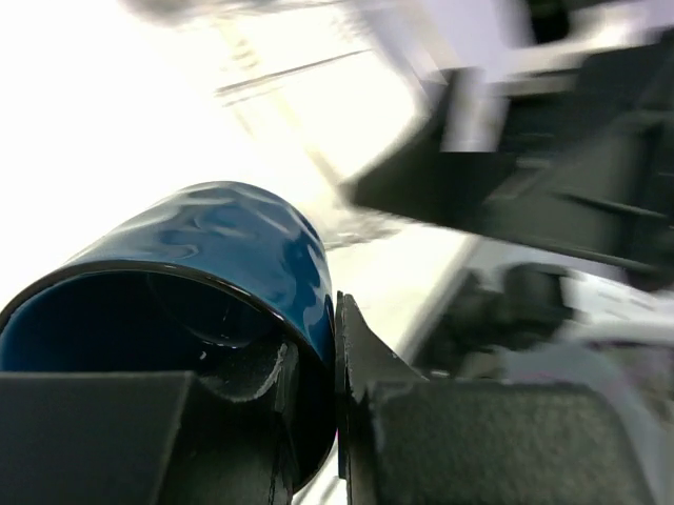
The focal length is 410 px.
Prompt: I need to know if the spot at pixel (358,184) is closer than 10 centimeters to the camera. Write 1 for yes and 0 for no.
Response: 0

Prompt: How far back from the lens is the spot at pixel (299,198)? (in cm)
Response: 46 centimeters

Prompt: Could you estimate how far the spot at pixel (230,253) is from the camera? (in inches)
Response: 4 inches

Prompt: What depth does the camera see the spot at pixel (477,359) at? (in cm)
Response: 52 centimeters

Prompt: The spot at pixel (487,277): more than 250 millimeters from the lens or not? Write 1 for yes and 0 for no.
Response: 1

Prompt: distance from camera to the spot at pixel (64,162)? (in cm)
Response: 32 centimeters

